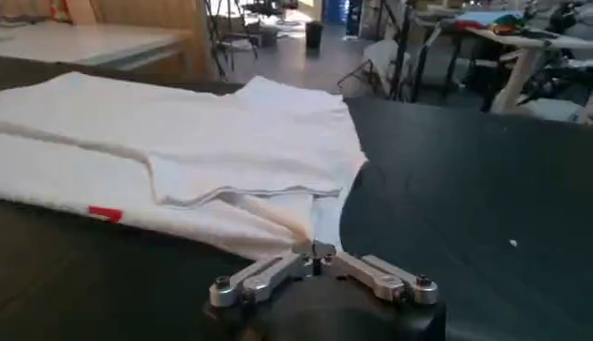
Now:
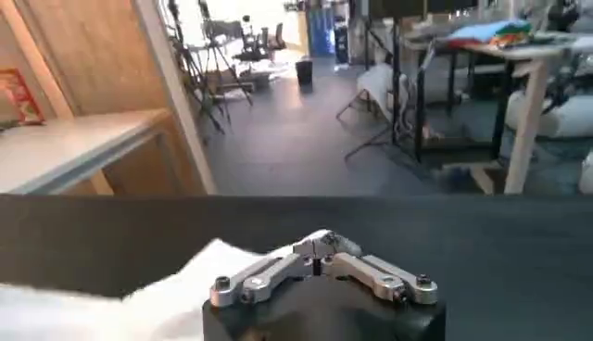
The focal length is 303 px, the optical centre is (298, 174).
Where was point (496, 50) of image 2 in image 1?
[491, 34]
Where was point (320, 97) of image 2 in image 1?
[324, 63]
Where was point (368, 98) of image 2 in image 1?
[370, 70]
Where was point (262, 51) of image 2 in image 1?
[274, 6]
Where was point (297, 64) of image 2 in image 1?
[308, 25]
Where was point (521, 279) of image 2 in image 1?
[447, 137]
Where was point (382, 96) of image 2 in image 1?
[384, 67]
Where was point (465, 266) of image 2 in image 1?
[416, 129]
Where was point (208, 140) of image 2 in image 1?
hidden
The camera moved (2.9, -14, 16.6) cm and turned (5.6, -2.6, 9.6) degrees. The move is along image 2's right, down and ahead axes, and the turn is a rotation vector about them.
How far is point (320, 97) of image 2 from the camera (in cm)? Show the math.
Same point in image 1: (324, 63)
Lens distortion: small
Corrected for the turn = (324, 63) rotated by (-5.6, 2.6, -9.6) degrees = (321, 91)
Parallax in y = 91 − 97 = -6 px, too small to triangulate
Depth ≈ 421.0 cm
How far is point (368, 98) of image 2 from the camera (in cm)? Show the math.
Same point in image 1: (370, 70)
Lens distortion: small
Corrected for the turn = (370, 70) rotated by (-5.6, 2.6, -9.6) degrees = (367, 90)
Parallax in y = 90 − 98 = -8 px, too small to triangulate
Depth ≈ 326.0 cm
